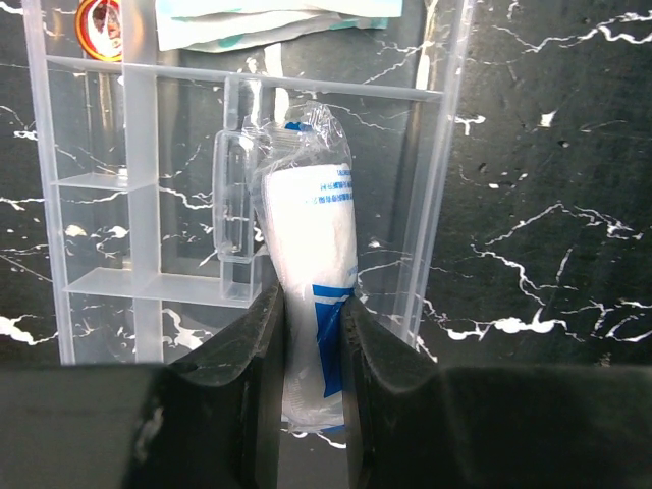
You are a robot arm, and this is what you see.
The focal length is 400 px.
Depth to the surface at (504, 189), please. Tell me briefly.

Roughly 17.7 cm from the viewpoint.

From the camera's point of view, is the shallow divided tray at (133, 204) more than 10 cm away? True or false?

True.

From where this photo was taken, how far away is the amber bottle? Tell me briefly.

I don't see the amber bottle anywhere in the frame.

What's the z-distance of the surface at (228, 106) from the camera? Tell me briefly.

Estimated at 16.6 cm.

